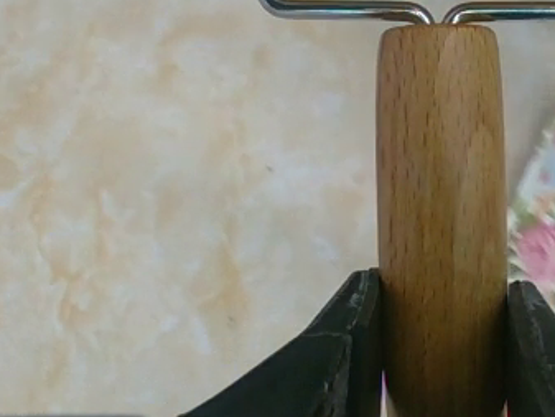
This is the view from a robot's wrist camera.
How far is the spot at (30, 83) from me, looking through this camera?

The spot at (30, 83) sits about 0.471 m away.

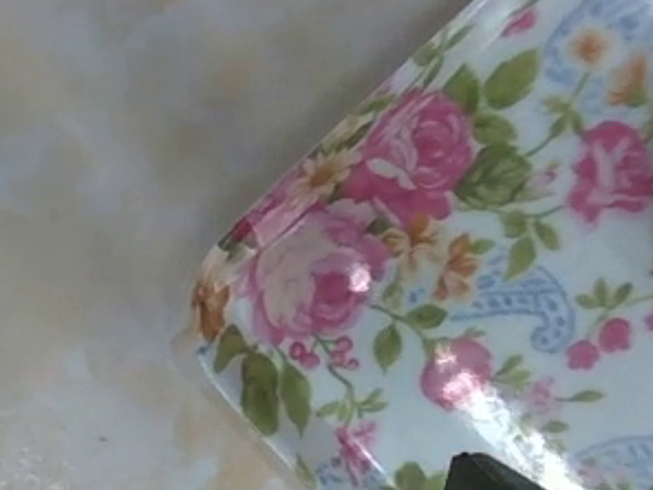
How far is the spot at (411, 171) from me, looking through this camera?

The spot at (411, 171) sits about 0.201 m away.

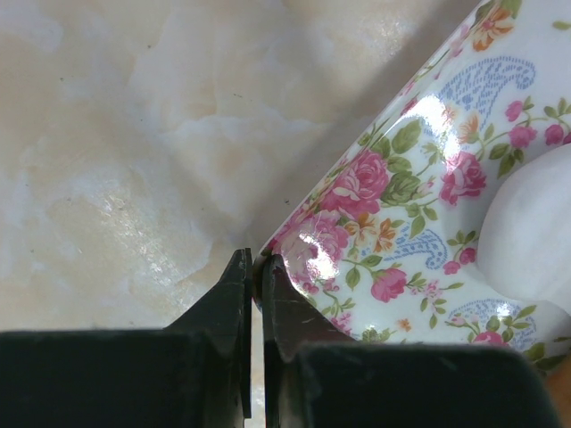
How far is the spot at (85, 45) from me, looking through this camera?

The spot at (85, 45) sits about 0.123 m away.

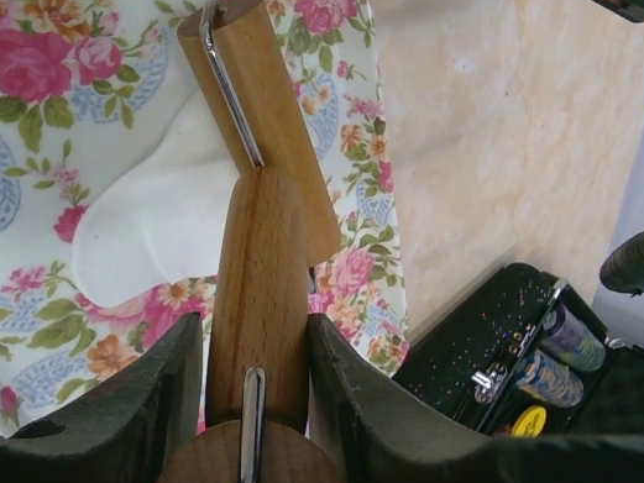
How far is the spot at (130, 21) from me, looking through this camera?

The spot at (130, 21) sits about 0.178 m away.

